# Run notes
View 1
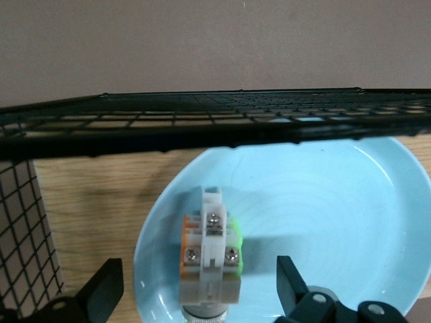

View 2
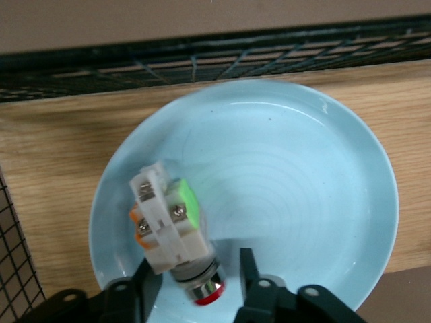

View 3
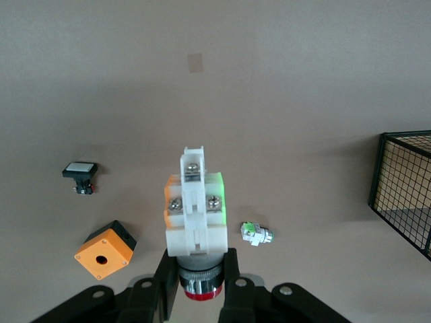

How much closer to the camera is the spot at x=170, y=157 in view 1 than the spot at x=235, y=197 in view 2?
2.2 centimetres
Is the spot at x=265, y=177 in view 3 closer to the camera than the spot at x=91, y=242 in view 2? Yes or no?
no
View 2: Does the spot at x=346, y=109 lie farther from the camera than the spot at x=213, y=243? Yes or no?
no
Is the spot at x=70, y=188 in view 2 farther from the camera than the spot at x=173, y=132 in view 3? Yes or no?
no
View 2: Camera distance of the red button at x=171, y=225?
12.6 centimetres
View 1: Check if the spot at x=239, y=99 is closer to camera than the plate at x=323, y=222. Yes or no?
no
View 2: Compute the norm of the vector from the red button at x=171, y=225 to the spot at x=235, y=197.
5.2 centimetres
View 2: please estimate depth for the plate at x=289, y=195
16.8 centimetres
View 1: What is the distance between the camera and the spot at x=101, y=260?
15.5 centimetres
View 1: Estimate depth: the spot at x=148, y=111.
16.1 centimetres
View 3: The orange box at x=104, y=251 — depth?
48.2 centimetres
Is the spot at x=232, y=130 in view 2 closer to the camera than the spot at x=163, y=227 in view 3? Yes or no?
yes
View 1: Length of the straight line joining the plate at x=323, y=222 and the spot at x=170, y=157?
10.4 centimetres
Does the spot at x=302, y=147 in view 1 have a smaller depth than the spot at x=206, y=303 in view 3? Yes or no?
yes
